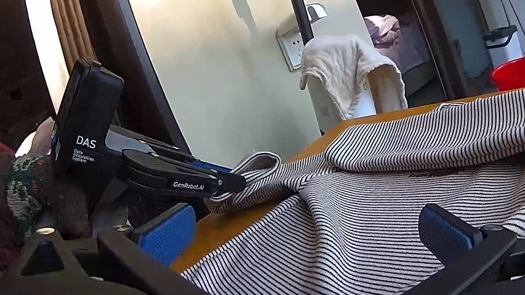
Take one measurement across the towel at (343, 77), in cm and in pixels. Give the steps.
True size ≈ 20.9 cm
Edges: (300, 78), (401, 76)
Size in the image = √((401 - 300)² + (78 - 76)²) = 101 px
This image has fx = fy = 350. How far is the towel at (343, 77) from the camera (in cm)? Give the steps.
Distance = focal length × true size / size in the image = 350 × 20.9 / 101 = 72.4 cm
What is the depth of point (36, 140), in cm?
78.9
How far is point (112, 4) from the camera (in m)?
0.68
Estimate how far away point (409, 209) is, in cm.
25.7
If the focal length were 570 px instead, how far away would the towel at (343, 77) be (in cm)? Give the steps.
Distance = focal length × true size / size in the image = 570 × 20.9 / 101 = 118.0 cm
